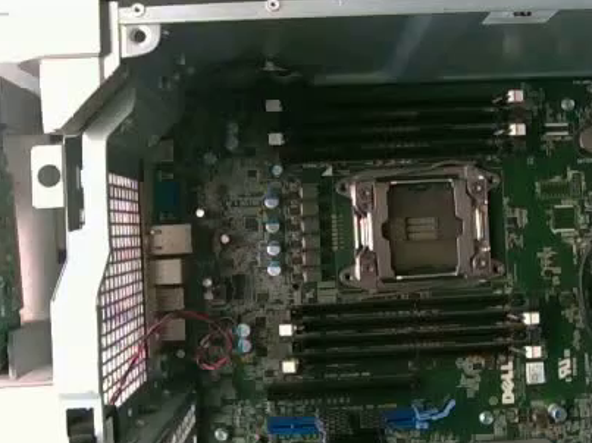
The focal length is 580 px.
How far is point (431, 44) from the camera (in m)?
0.29
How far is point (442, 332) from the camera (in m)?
0.36
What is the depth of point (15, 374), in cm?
33.0
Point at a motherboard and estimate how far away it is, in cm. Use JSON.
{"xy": [390, 235], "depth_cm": 36.0}
